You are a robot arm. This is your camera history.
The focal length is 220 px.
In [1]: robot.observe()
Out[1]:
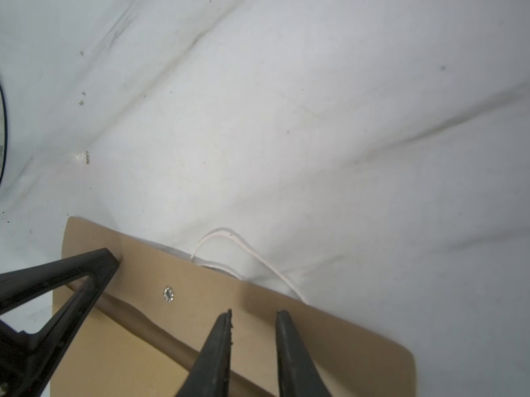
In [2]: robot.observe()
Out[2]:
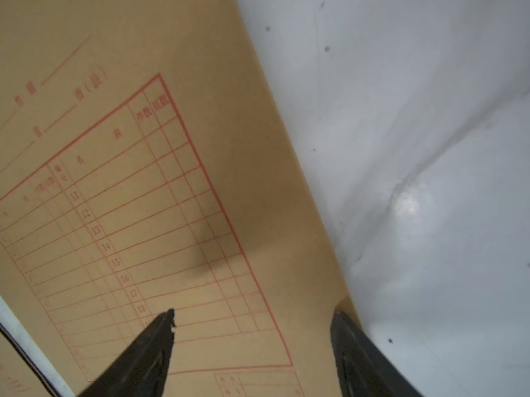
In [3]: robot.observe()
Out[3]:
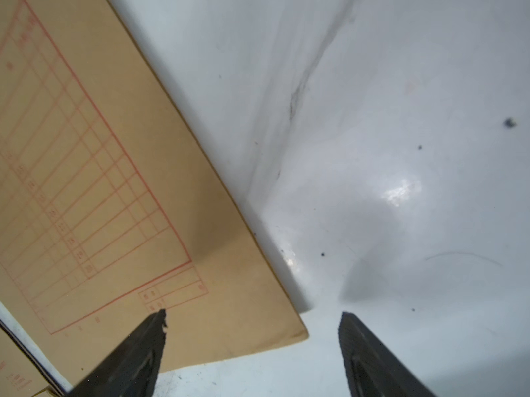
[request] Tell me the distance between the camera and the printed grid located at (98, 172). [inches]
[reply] 4.7 inches.
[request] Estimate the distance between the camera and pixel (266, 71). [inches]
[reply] 3.4 inches.
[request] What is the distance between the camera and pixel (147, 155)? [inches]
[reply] 4.3 inches.
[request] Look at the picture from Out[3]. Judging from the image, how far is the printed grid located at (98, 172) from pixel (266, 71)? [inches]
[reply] 4.1 inches.
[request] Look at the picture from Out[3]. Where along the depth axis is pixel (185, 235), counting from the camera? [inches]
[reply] 4.6 inches.
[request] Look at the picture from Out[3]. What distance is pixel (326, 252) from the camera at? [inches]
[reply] 4.0 inches.
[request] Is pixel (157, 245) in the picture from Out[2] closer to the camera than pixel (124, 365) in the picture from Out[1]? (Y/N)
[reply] Y.
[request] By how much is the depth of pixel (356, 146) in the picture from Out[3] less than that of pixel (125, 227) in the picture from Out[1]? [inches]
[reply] 2.2 inches.
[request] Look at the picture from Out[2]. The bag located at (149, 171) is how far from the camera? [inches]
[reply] 4.0 inches.
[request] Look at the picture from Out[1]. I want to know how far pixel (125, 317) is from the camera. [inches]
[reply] 5.6 inches.
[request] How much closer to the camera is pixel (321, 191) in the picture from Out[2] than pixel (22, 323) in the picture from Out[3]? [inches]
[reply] 3.9 inches.
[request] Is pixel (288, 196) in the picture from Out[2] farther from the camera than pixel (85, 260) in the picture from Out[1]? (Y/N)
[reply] N.
